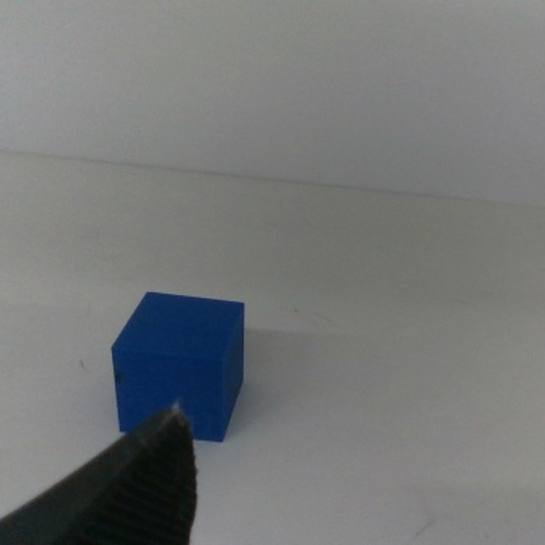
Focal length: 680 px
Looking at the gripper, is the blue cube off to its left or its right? Pretty sure it's left.
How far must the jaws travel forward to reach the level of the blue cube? The blue cube is 0.188 m ahead.
